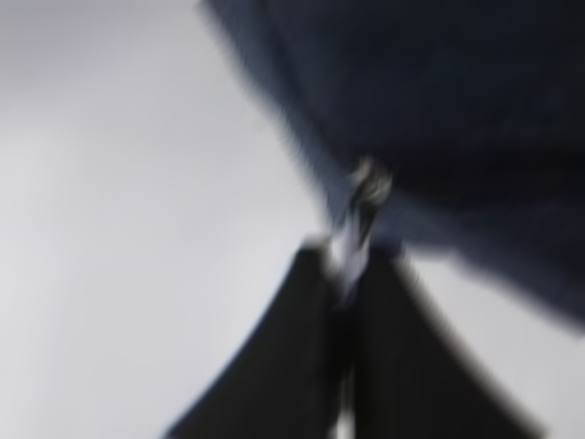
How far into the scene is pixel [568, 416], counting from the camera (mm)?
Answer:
339
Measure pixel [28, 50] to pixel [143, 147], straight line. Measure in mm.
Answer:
46
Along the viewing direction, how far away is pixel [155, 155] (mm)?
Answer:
274
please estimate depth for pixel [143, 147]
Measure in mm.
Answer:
272
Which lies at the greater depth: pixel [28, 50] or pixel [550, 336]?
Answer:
pixel [550, 336]
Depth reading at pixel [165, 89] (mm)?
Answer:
269
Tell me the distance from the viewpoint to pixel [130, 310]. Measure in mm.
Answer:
284
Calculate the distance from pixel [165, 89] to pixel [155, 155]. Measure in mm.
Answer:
22
